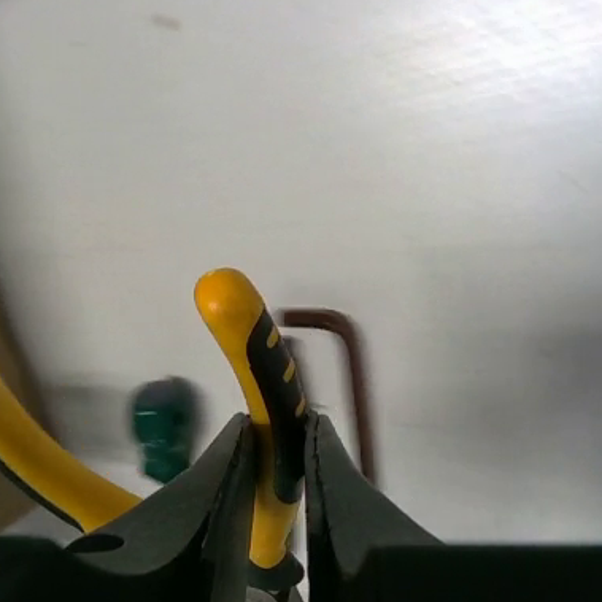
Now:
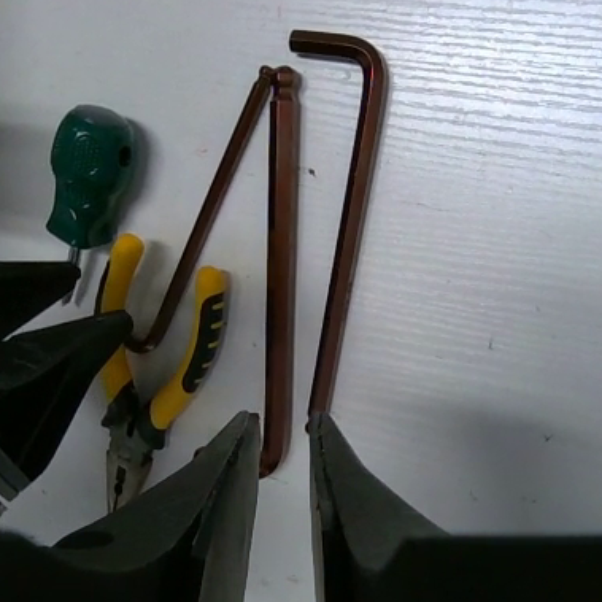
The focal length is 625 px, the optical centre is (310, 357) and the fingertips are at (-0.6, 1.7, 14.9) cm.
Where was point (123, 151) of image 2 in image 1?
[176, 416]
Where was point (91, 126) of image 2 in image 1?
[151, 408]
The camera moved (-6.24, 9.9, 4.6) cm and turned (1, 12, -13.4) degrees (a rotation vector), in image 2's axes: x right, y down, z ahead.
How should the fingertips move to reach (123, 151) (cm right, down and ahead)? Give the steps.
In image 1: (176, 416)
Lens distortion: small
Corrected for the turn = (176, 416) rotated by (-1, -12, 13.4) degrees = (19, 381)
Disparity in y = 381 − 151 = 230 px
Pixels from centre = 381 − 357 = 24 px
Depth = (focal length × move down − pixels from centre × move ahead) / disparity = (625 × 9.9 − 24 × 4.6) / 230 = (6187.5 − 110.4) / 230 = 6077.1 / 230 = 26.4 cm
Right of the camera = (x − centre x) × depth / focal length = (123 − 310) × 26.4 / 625 = -7.9 cm
Down from the camera = (y − centre y) × depth / focal length = (151 − 357) × 26.4 / 625 = -8.7 cm
Offset = (right, down, depth) − fingertips = (-7.9, -8.7, 26.4) − (-0.6, 1.7, 14.9) = (-7.3, -10.4, 11.5) cm
Between the fingers? no
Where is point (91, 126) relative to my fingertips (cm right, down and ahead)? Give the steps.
In image 1: (151, 408)
Lens distortion: small
Corrected for the turn = (151, 408) rotated by (-1, -12, 13.4) degrees = (-7, 366)
Disparity in y = 366 − 126 = 240 px
Pixels from centre = 366 − 357 = 9 px
Depth = (focal length × move down − pixels from centre × move ahead) / disparity = (625 × 9.9 − 9 × 4.6) / 240 = (6187.5 − 41.4) / 240 = 6146.1 / 240 = 25.6 cm
Right of the camera ≈ -9.1 cm
Down from the camera ≈ -9.6 cm
Offset = (right, down, depth) − fingertips = (-9.1, -9.6, 25.6) − (-0.6, 1.7, 14.9) = (-8.5, -11.3, 10.7) cm
Between the fingers? no
